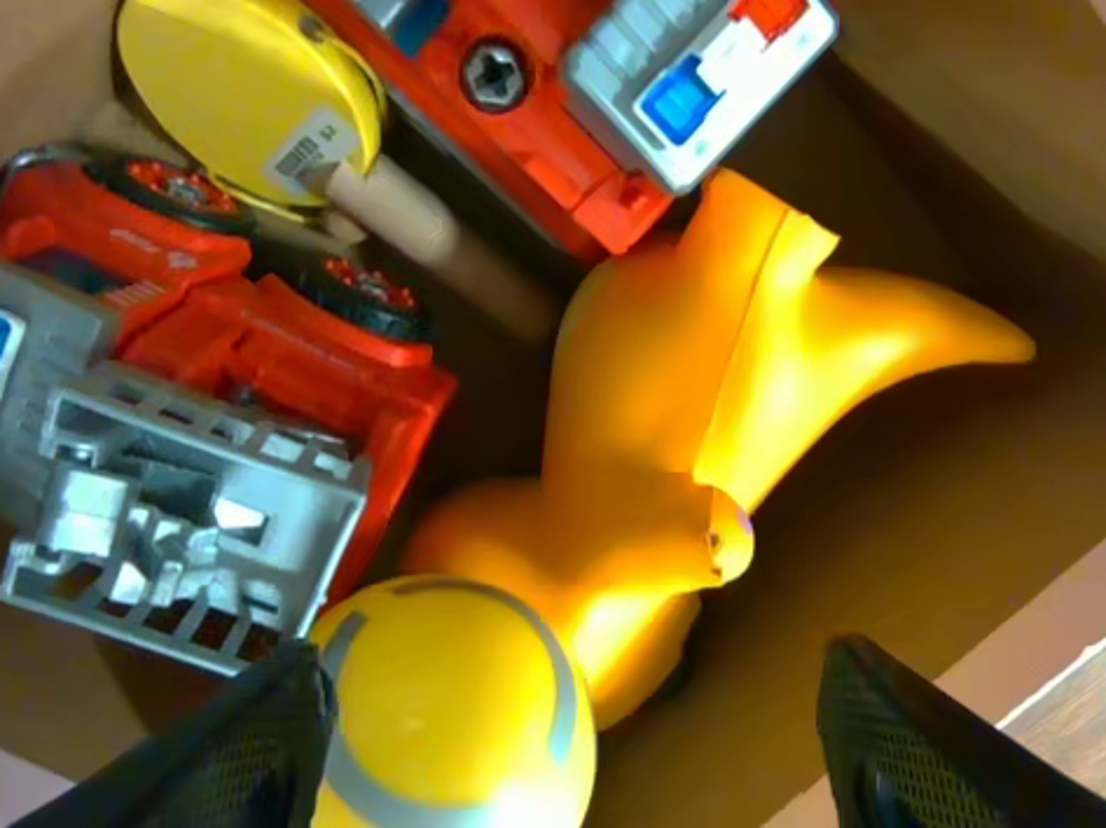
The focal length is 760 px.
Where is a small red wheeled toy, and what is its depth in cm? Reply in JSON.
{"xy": [174, 398], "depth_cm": 11.3}
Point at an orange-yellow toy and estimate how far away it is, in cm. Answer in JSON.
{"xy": [726, 345], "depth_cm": 13.9}
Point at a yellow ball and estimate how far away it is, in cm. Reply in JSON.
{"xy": [461, 747], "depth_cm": 11.1}
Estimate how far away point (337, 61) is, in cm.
13.1
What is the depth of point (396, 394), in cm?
14.2
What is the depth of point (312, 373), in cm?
13.7
